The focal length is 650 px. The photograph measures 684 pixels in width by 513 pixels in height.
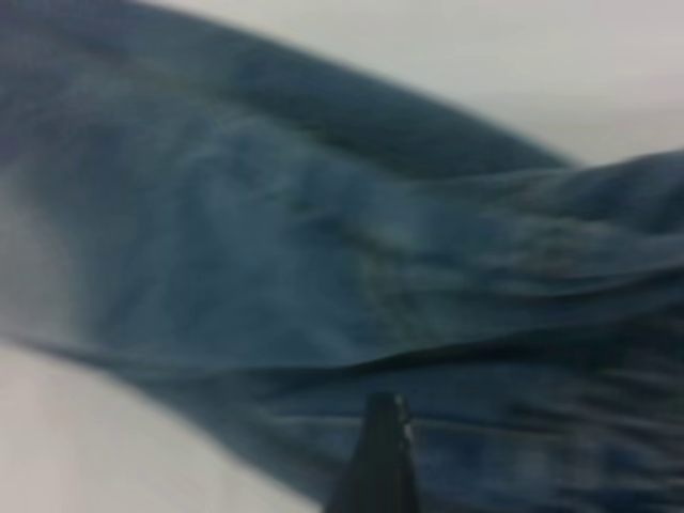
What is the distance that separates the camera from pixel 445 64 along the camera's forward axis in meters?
0.251

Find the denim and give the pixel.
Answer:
(322,246)

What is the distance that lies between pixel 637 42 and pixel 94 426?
0.264m

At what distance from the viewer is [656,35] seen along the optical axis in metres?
0.218

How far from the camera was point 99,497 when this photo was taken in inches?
11.08

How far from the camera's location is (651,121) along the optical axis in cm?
21.3

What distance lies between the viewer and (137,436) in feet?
0.915

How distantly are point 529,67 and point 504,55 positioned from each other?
0.011 meters

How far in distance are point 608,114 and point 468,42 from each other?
6.1 cm

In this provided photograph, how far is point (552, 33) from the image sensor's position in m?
0.234

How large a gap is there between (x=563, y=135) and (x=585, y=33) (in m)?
0.037

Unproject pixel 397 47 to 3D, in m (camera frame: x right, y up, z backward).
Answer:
(0.024, 0.086, -0.262)

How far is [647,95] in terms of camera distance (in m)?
0.214

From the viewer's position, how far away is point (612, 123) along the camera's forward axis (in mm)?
218

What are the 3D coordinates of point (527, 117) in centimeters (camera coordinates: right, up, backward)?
(6.8, 5.2, -23.3)
